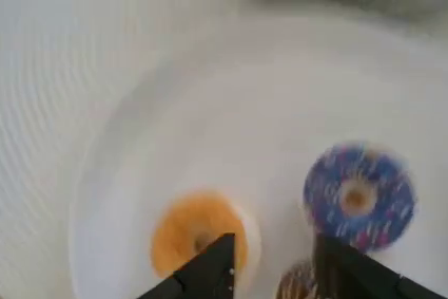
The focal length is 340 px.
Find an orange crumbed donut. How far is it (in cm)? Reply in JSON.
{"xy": [199, 218], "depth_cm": 13.8}
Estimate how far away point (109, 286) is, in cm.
14.6
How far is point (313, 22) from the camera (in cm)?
16.3
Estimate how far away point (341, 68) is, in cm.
16.5
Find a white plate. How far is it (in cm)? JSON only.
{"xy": [297, 83], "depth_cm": 16.7}
